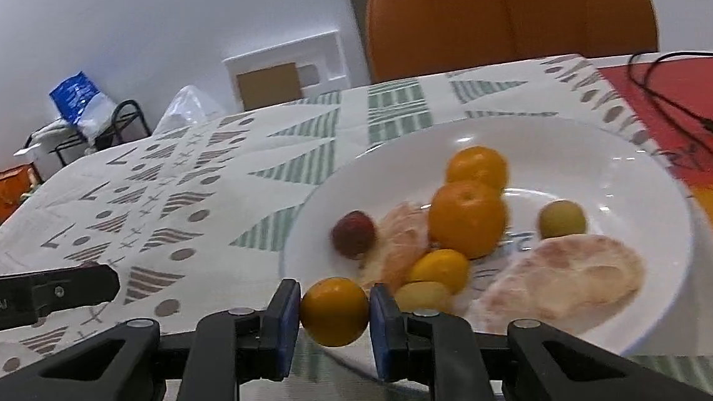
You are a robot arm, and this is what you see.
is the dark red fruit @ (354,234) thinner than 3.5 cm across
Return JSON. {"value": true}
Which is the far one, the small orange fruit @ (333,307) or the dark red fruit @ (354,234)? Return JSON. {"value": "dark red fruit"}
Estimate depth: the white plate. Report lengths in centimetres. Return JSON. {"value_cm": 20.9}
